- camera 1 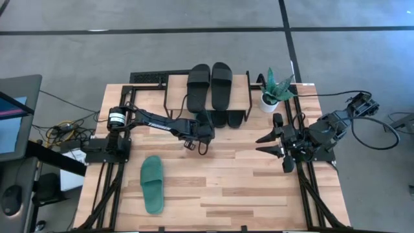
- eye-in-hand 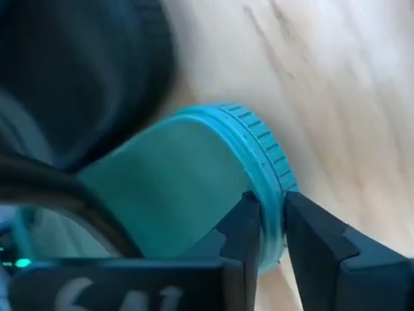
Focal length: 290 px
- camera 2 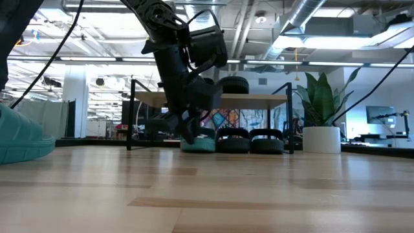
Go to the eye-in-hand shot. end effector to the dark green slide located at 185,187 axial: 18 millimetres.
